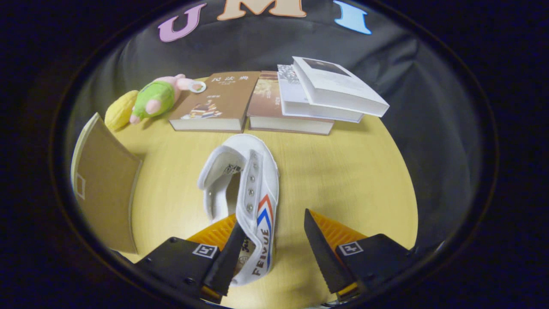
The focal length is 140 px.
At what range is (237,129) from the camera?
267 millimetres

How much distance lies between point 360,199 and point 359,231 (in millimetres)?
67

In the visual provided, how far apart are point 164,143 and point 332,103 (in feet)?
1.184

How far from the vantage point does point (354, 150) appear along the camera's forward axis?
0.900ft

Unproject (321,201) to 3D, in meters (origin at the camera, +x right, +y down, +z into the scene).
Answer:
(0.067, 0.075, 0.202)

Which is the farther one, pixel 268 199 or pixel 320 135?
pixel 320 135

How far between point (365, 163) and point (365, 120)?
198 millimetres

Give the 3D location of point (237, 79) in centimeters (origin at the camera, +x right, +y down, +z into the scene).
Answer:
(-12.0, -27.3, 33.8)

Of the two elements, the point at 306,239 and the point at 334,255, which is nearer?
the point at 334,255

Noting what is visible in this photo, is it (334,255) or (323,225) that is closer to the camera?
(334,255)

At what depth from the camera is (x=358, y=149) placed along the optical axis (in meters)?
0.278

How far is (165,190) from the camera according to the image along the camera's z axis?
18.2 cm

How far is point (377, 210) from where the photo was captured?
0.640ft

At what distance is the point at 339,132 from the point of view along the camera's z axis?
303mm

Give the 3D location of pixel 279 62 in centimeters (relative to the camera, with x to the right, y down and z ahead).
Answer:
(0.8, -50.5, 48.5)

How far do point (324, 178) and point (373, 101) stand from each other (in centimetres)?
19.6

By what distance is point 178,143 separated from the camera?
0.800 feet

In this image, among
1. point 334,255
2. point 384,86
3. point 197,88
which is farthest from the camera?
point 384,86

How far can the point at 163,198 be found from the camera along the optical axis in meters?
0.173

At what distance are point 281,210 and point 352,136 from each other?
256mm

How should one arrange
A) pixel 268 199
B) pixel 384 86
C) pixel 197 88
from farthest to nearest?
pixel 384 86, pixel 197 88, pixel 268 199

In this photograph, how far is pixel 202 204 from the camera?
182 mm

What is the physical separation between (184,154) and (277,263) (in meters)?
0.265
